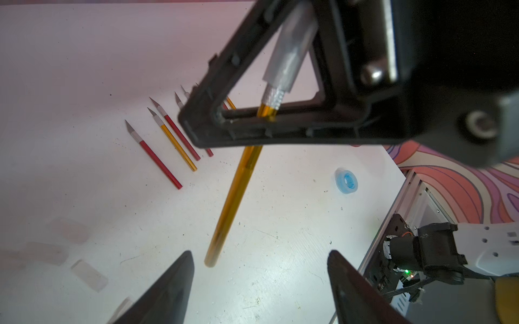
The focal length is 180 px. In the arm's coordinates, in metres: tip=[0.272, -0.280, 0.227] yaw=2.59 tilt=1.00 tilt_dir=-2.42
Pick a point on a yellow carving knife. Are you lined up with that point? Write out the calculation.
Yellow carving knife: at (239, 182)
Spot straight below the gripper: (201, 258)
Offset right in the image ≈ -0.016 m, after correcting for the viewing angle (in raw pixels, the point is right of the landing spot)
Offset up in the image ≈ 0.036 m
Image right, in the arm's axes = (cos(yaw), sin(yaw)) = (cos(2.59), sin(2.59)) = (-0.852, 0.524)
Image up, in the arm's axes = (-sin(yaw), cos(yaw)) = (-0.524, -0.852)
Move = offset right * image right + offset up * image up = -0.016 * (-0.852, 0.524) + 0.036 * (-0.524, -0.852) = (-0.005, -0.039) m
Goal = tip + move = (0.272, -0.280) + (-0.005, -0.039) = (0.267, -0.319) m
Length of the move = sqrt((-0.005)^2 + (-0.039)^2) = 0.039 m
Lined up (within 0.02 m)? 0.039 >= 0.02, so no
